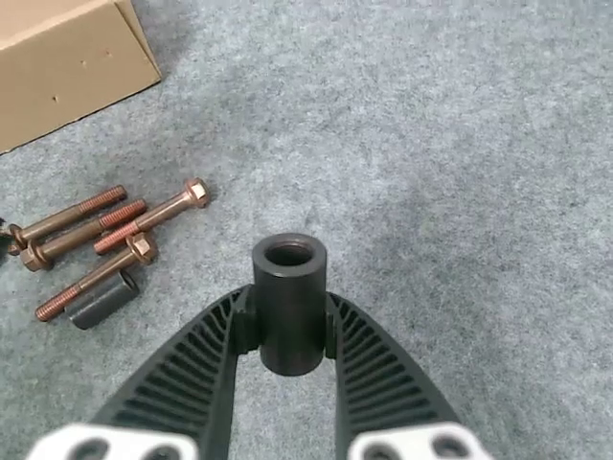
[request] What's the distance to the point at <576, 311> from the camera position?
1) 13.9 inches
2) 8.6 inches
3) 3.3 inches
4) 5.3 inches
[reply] 2
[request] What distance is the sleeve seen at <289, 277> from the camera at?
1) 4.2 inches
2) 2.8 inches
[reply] 1
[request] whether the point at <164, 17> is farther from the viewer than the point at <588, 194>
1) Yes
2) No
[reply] 1
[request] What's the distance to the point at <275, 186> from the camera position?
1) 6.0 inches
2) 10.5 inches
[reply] 2
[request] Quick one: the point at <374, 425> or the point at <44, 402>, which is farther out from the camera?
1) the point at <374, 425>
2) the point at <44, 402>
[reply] 2
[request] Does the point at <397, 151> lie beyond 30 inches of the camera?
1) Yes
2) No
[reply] 2
